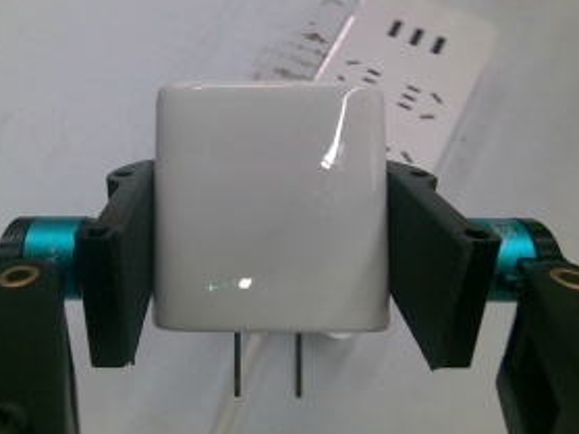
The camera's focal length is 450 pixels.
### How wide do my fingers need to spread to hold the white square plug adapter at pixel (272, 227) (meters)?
0.048m

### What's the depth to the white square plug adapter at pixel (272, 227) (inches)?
3.7in

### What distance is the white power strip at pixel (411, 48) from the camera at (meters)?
0.283m

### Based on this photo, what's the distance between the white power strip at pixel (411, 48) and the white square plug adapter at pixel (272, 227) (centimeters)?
23.9cm

